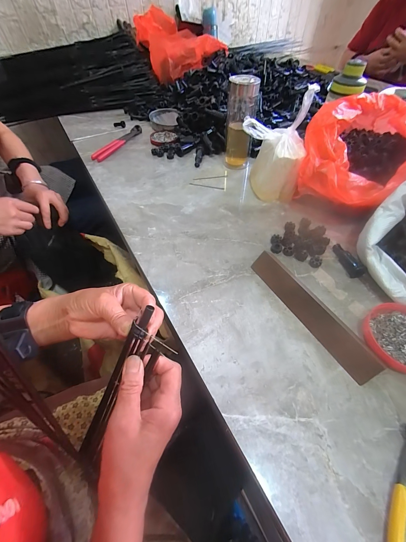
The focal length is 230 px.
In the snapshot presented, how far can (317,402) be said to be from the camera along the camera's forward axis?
278mm

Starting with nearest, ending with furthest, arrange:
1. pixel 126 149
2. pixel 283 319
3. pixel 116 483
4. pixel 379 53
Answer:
pixel 116 483
pixel 283 319
pixel 126 149
pixel 379 53

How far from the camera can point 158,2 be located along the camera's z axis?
42.80 inches

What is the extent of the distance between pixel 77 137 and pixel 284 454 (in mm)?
895

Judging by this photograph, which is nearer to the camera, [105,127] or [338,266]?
[338,266]

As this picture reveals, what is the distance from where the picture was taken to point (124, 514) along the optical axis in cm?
20.3

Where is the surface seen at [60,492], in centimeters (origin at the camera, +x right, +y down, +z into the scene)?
(-18.3, 28.5, 30.2)

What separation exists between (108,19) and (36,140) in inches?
25.83

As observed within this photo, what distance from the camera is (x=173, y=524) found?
334 millimetres

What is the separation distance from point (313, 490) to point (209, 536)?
744 mm

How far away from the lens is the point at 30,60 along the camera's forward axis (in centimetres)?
94.7

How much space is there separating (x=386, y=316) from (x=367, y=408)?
0.132 metres

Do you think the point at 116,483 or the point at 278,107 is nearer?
the point at 116,483

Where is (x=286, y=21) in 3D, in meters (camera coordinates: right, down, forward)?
(0.530, -1.576, 1.482)

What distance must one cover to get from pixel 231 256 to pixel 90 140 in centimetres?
61.6

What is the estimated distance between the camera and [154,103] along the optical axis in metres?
0.828

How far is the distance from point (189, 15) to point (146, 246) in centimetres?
137.9

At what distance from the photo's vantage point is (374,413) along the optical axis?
271mm

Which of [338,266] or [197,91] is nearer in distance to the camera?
[338,266]

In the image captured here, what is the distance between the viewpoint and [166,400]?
23.8 cm

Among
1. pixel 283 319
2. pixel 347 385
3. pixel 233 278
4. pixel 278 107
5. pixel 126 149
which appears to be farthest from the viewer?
pixel 278 107

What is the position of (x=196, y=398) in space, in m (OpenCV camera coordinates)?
(-0.012, 0.243, 0.447)

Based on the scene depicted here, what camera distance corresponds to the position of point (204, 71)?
812 mm
